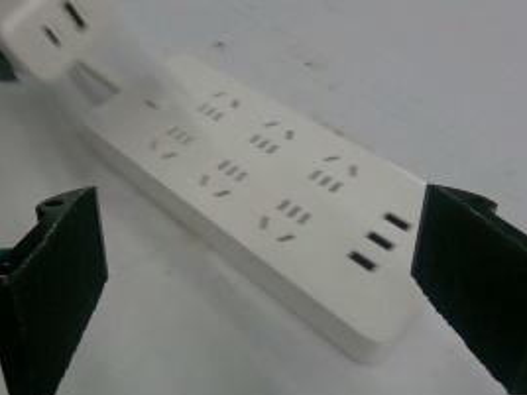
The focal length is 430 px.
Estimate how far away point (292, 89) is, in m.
0.30
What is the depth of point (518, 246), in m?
0.08
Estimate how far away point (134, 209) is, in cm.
25.4
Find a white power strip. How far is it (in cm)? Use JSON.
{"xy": [299, 205], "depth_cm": 21.0}
